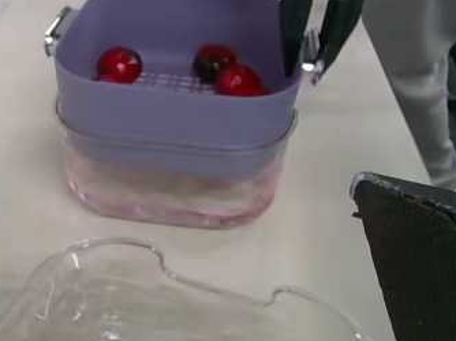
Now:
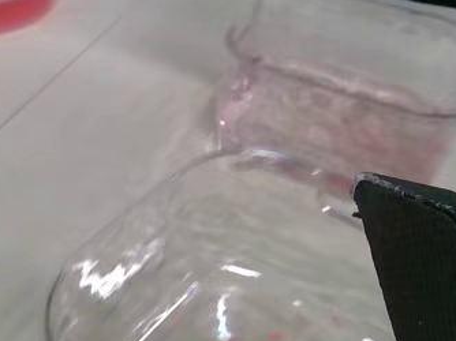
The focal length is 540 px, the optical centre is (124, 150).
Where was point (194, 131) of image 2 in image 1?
[50, 198]
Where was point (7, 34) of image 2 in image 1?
out of view
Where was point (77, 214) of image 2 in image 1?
out of view
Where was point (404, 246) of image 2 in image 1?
on the gripper
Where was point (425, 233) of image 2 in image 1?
on the gripper
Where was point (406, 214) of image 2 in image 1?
on the gripper
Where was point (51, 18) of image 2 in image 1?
out of view
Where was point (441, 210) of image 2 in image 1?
on the gripper
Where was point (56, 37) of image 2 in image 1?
out of view
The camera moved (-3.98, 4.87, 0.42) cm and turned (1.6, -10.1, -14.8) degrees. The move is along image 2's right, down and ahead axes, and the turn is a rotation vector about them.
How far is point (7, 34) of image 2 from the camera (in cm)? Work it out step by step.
Match in image 1: out of view, so can't triangulate
Depth by eye ≈ 48.0 cm
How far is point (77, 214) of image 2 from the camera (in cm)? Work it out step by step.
Match in image 1: out of view, so can't triangulate
Depth by eye ≈ 30.2 cm
